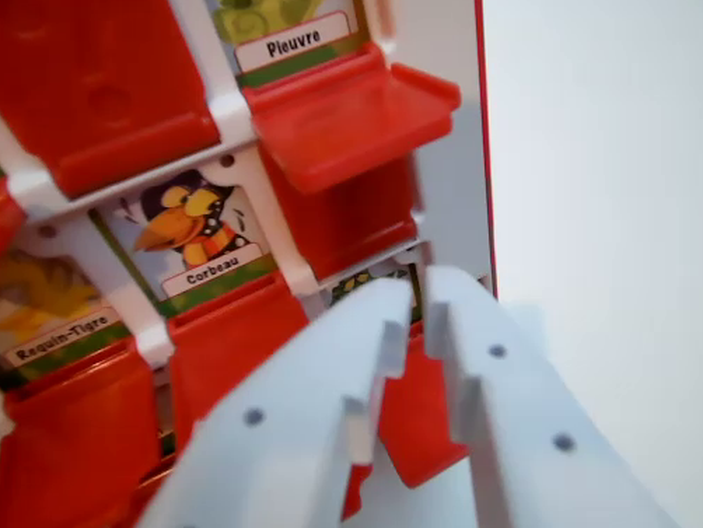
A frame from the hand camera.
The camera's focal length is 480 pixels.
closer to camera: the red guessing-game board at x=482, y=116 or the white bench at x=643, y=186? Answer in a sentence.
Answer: That's the red guessing-game board.
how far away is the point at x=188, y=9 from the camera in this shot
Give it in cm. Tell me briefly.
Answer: Close to 6.9 cm.
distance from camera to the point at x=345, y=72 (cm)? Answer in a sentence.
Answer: That's 8.1 cm.
